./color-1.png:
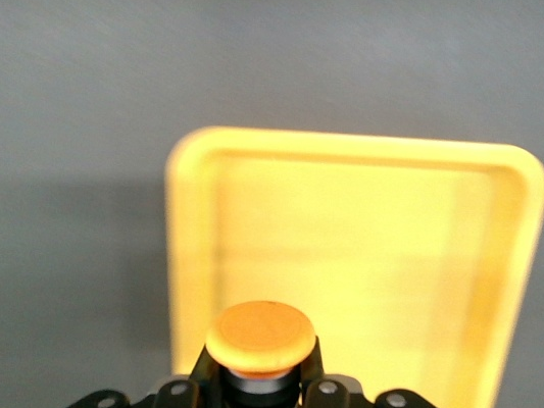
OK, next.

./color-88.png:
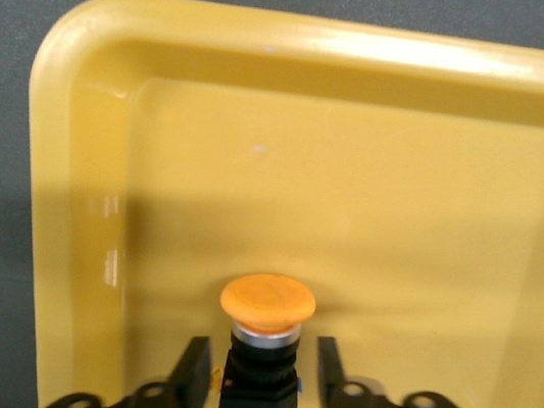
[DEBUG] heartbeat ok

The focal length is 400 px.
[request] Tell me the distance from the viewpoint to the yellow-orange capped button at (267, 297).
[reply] 16.1 cm
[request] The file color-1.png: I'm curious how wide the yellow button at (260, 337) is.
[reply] 3.8 cm
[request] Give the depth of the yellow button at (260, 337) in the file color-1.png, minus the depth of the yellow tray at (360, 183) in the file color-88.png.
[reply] -3.9 cm
